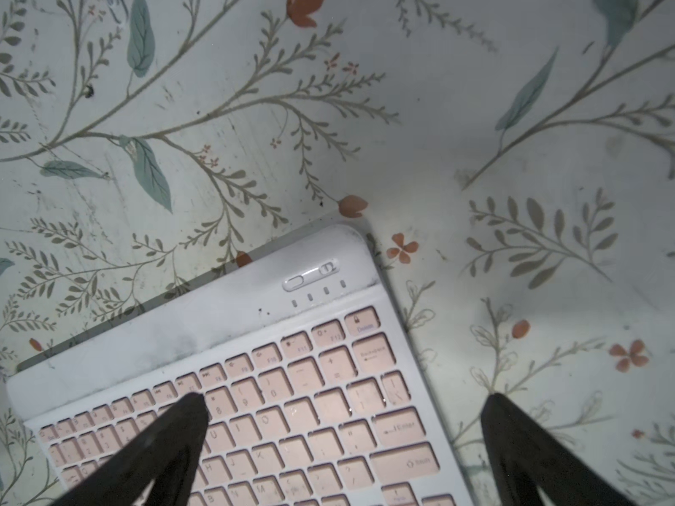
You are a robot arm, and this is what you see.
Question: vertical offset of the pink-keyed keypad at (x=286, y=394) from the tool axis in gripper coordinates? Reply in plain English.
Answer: For the arm to point straight at the pink-keyed keypad at (x=286, y=394), its up/down shift in the gripper's frame is 3.4 centimeters down.

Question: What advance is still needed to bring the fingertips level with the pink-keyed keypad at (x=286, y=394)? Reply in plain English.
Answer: The approach-axis offset between the TCP and the pink-keyed keypad at (x=286, y=394) is 3.3 centimeters.

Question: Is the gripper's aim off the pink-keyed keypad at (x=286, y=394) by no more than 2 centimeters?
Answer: Nope

